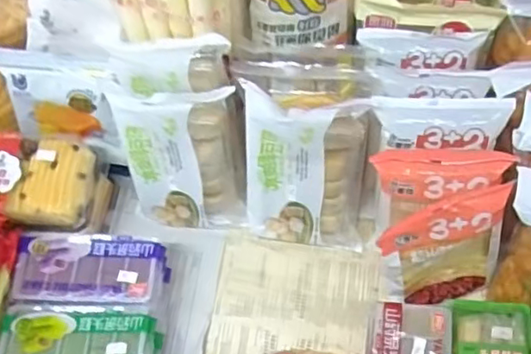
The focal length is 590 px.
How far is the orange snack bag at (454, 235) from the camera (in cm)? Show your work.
Edges: (376, 241), (511, 191)
True span ≈ 15.2 cm
Apparent span = √((511 − 376)² + (241 − 191)²) = 144 px
Distance = focal length × true span ÷ apparent span = 590 × 15.2 ÷ 144 = 62.3 cm
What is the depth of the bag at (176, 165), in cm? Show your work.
Edges: (175, 93), (175, 226)
True span ≈ 15.2 cm
Apparent span = 226 − 93 = 133 px
Distance = focal length × true span ÷ apparent span = 590 × 15.2 ÷ 133 = 67.4 cm
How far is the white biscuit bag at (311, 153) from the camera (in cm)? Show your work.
Edges: (256, 84), (256, 234)
True span ≈ 16.8 cm
Apparent span = 234 − 84 = 150 px
Distance = focal length × true span ÷ apparent span = 590 × 16.8 ÷ 150 = 66.1 cm
